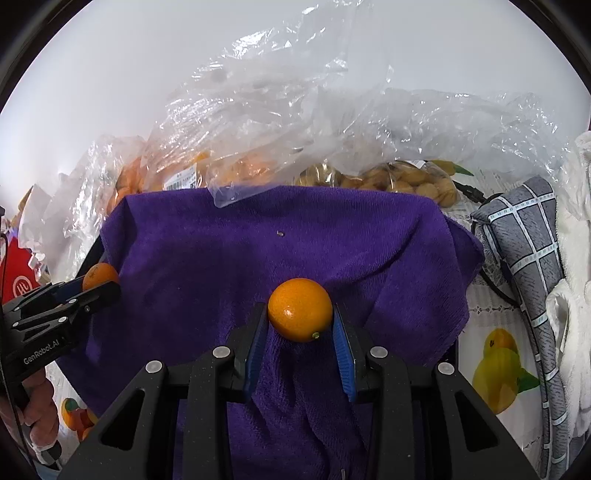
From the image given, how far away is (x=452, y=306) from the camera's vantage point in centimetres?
9.9

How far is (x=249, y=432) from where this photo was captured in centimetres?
9.6

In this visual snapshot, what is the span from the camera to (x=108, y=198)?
211mm

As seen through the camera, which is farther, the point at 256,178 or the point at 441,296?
the point at 256,178

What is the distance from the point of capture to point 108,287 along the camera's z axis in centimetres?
13.2

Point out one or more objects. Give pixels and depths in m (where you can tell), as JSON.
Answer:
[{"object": "smoother orange", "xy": [300, 309], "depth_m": 0.104}, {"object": "grey checked cloth", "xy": [525, 236]}, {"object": "white towel", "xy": [576, 281]}]

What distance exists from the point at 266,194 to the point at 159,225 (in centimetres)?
13.3

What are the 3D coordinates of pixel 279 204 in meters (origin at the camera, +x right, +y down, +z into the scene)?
(-0.015, -0.035, 0.171)

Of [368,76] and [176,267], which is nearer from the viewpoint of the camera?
[368,76]

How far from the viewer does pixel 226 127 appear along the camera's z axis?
19.0 cm

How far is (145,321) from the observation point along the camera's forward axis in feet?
0.490

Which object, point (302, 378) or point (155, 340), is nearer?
point (302, 378)

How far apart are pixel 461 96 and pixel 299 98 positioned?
13.2cm

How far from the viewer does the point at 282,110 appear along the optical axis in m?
0.173

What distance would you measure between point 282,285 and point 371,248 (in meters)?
0.067

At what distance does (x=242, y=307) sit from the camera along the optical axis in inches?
5.71

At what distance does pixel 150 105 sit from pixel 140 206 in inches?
6.14

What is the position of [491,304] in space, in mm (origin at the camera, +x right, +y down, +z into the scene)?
(145, 41, 123)
